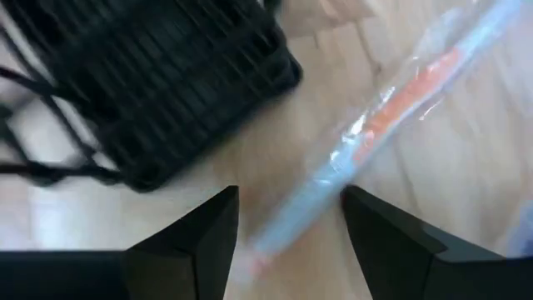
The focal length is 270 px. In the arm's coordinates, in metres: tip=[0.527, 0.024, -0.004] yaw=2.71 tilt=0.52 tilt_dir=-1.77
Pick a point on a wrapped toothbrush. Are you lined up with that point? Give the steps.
Wrapped toothbrush: at (379, 137)
Where the gripper would land: (292, 196)
Error right in the picture ≈ 0.035 m
Error up in the picture ≈ 0.024 m
Picture right, in the arm's axes = (cos(yaw), sin(yaw)) = (cos(2.71), sin(2.71)) = (-0.908, 0.418)
Picture up, in the arm's axes = (-sin(yaw), cos(yaw)) = (-0.418, -0.908)
Move = error right × picture right + error up × picture up = 0.035 × (-0.908, 0.418) + 0.024 × (-0.418, -0.908) = (-0.042, -0.007) m
Goal = tip + move = (0.527, 0.024) + (-0.042, -0.007) = (0.485, 0.017) m
Length of the move = √((-0.042)² + (-0.007)²) = 0.043 m
Lined up (within 0.02 m)? 0.043 ≥ 0.02, so no
